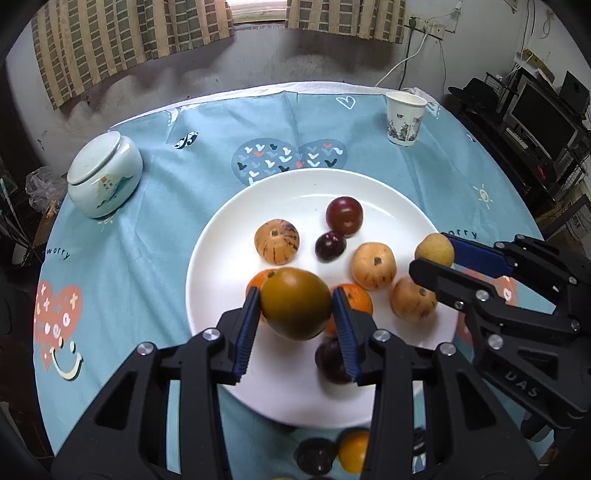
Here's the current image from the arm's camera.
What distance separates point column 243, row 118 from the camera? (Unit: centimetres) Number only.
36.3
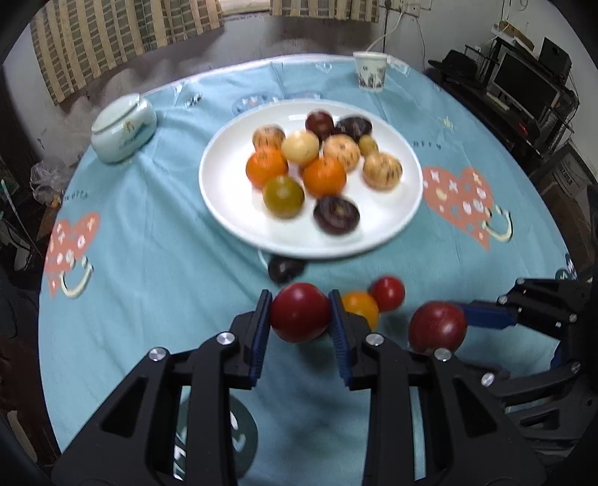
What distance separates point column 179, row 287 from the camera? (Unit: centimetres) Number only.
20.0
